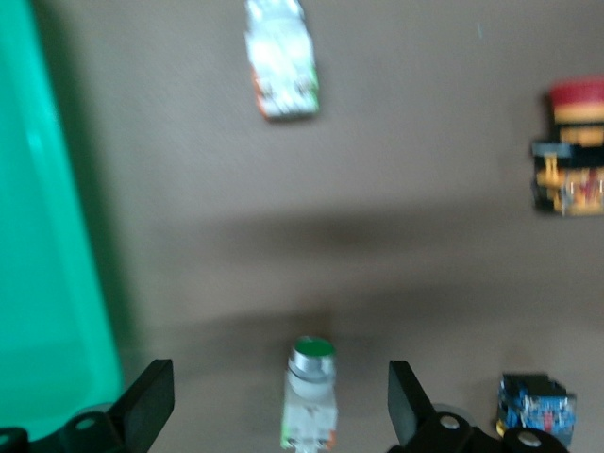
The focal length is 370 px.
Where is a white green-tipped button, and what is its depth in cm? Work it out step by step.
Position in the image: (310, 393)
Edges: (284, 394), (335, 394)
Size in pixels = 335 - 284 = 51 px
Actual size: about 3.1 cm
Distance = focal length * actual size / size in pixels = 370 * 3.1 / 51 = 22.5 cm
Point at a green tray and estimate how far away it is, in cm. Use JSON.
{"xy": [38, 237], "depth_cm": 22.0}
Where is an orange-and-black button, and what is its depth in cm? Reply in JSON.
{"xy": [571, 150], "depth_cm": 20.5}
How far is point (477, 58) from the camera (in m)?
0.22
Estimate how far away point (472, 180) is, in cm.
23.1
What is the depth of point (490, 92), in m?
0.22
